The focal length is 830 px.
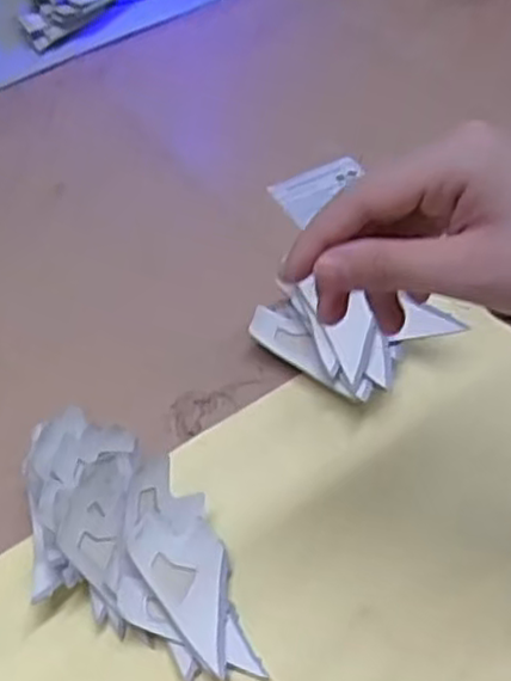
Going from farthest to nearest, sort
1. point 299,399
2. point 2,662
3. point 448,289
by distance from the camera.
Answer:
point 299,399
point 2,662
point 448,289

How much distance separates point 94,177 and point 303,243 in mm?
332

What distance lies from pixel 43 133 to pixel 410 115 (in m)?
0.296

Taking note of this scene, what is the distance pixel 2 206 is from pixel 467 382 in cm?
34.1

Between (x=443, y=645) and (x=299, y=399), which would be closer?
(x=443, y=645)

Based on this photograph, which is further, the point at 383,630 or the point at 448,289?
the point at 383,630

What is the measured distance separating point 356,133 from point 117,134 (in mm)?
193

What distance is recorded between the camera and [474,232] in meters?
0.307

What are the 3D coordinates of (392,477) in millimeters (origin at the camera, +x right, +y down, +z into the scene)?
(77, 79, 480)

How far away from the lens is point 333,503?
0.465 metres

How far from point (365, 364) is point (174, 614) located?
0.179 meters

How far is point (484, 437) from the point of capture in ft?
1.631

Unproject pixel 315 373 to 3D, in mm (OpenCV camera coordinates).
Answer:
(34, 20, 496)

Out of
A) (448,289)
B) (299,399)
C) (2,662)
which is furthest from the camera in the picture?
(299,399)

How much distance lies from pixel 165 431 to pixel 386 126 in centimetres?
35.5

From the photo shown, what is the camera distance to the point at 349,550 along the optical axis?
44.6 cm

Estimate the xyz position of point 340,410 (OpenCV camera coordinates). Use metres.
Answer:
(0.049, 0.043, 0.501)

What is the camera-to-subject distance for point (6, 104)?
636 mm

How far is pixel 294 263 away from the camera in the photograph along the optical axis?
1.062 ft

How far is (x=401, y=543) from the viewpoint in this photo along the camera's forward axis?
0.453 meters

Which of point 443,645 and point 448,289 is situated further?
point 443,645

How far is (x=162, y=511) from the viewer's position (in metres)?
0.420

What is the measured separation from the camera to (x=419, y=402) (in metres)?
0.504
